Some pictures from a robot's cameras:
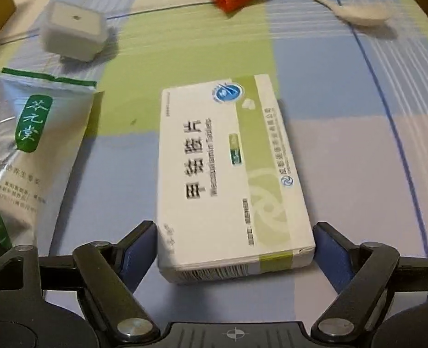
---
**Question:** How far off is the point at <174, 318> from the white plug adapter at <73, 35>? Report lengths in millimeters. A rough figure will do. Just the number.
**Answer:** 241

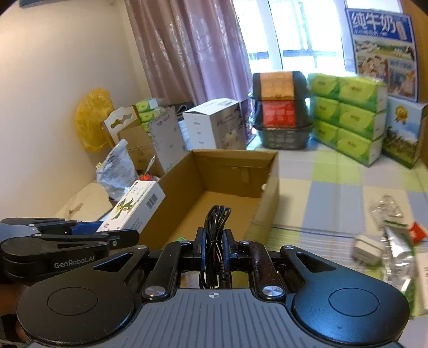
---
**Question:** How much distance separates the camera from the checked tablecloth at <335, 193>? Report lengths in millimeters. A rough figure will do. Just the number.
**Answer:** 431

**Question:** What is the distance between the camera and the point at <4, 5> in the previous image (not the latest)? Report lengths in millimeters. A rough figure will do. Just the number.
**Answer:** 379

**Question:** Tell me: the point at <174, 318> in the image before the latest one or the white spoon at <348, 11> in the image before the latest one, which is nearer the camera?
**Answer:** point at <174, 318> in the image before the latest one

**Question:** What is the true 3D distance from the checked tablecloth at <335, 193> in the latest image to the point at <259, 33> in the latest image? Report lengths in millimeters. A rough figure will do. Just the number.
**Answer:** 1518

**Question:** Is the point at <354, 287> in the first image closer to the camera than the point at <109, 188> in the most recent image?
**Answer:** yes

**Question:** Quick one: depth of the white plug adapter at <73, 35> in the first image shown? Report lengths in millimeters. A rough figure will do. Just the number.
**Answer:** 265

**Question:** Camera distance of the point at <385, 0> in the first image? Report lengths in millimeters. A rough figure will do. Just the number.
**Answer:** 292

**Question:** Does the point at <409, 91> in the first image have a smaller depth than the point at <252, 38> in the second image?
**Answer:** yes

